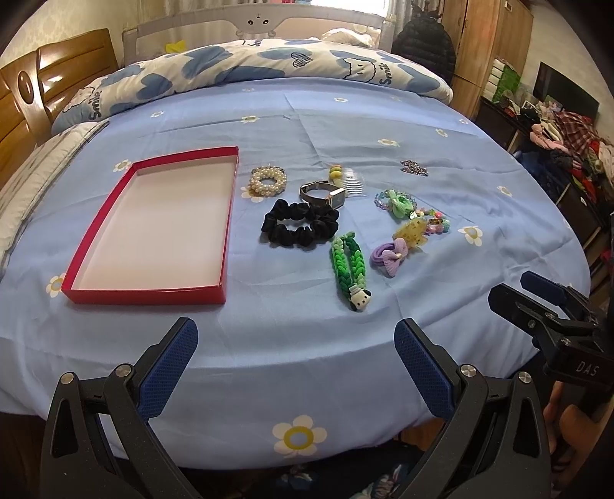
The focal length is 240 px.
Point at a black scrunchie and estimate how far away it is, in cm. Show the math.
Location: (322, 227)
Edges: (264, 220), (337, 229)
Apparent span = √((337 − 264)² + (229 − 220)²) = 74 px
Real span ≈ 8.5 cm
Depth = focal length × real span / apparent span = 240 × 8.5 / 74 = 27.6 cm
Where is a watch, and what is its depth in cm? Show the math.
Location: (335, 198)
Edges: (299, 190), (345, 197)
Apparent span = √((345 − 299)² + (197 − 190)²) = 47 px
Real span ≈ 6.7 cm
Depth = focal length × real span / apparent span = 240 × 6.7 / 47 = 34.2 cm
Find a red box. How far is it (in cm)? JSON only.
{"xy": [154, 245], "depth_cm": 25.8}
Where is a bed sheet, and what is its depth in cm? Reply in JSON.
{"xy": [288, 376], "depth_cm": 17.5}
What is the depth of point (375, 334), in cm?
19.6
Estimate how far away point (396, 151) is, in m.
0.453
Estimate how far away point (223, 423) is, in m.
0.152
